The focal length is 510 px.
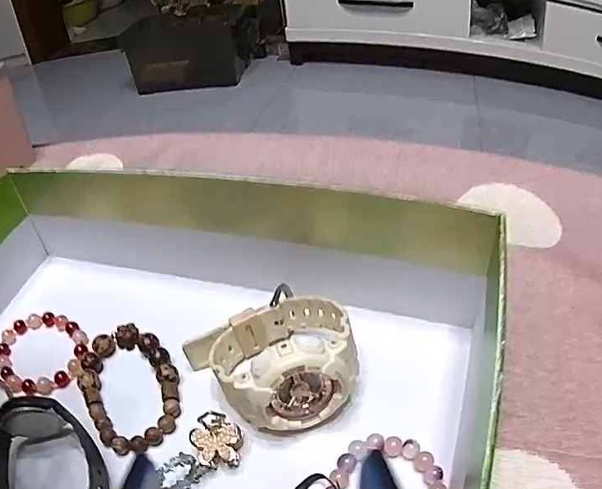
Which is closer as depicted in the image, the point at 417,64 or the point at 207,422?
the point at 207,422

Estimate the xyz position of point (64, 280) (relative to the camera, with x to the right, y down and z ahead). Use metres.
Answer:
(-0.148, 0.019, 0.297)

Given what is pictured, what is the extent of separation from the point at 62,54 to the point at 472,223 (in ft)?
8.840

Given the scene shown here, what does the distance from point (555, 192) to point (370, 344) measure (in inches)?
7.77

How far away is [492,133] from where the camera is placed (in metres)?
1.326

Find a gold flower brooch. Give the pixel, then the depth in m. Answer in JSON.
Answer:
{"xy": [217, 442], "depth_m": 0.195}

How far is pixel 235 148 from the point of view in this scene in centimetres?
39.4

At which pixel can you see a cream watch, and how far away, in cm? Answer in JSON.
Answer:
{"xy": [286, 369], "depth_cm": 18.9}

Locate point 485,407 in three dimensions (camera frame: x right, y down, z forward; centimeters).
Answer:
(5.8, 4.8, 14.6)

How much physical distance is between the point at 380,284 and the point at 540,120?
1385mm

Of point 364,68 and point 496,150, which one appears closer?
point 496,150

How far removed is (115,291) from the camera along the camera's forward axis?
0.285 meters

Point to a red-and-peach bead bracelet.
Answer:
[43,354]

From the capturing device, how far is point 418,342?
0.242 m

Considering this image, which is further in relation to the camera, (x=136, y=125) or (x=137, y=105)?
(x=137, y=105)

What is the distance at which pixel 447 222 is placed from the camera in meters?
0.212

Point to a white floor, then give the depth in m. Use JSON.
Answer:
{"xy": [408, 103], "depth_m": 1.467}

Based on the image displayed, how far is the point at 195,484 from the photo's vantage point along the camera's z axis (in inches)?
7.58

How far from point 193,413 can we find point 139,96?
65.55 inches

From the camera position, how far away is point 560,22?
1.363 m

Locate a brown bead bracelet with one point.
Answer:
[137,394]

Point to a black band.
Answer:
[41, 469]

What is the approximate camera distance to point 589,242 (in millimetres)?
297
